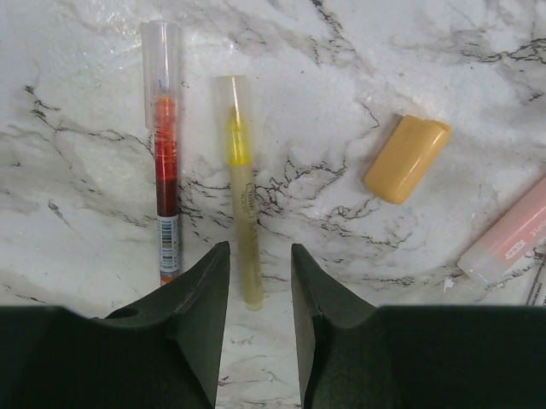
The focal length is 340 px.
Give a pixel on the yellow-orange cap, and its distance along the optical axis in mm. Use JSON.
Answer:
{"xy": [407, 158], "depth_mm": 154}

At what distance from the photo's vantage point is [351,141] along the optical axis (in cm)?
16.6

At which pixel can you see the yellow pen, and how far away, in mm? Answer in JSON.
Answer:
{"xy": [241, 196], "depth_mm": 162}

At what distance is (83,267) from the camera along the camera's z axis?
172 millimetres

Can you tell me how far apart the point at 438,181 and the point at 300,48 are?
10.0 cm

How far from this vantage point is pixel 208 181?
165 mm

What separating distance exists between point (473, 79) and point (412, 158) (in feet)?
0.178

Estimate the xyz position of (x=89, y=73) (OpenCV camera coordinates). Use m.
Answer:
(-0.081, -0.059, 0.144)

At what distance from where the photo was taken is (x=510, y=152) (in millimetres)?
177

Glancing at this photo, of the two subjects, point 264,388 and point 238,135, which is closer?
point 238,135

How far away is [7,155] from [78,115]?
3.9 cm

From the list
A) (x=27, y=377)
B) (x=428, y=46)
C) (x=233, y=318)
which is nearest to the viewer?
(x=27, y=377)

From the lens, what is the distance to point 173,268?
0.169 metres

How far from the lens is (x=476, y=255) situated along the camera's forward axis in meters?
0.186

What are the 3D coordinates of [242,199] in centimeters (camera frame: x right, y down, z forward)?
(-1.6, -0.4, 16.3)

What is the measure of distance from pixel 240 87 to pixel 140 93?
4.5 cm

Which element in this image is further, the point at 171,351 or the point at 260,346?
the point at 260,346

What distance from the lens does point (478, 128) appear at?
17.1 centimetres

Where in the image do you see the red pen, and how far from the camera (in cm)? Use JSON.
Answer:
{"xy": [164, 170], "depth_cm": 15.3}

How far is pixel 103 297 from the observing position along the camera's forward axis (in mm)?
179
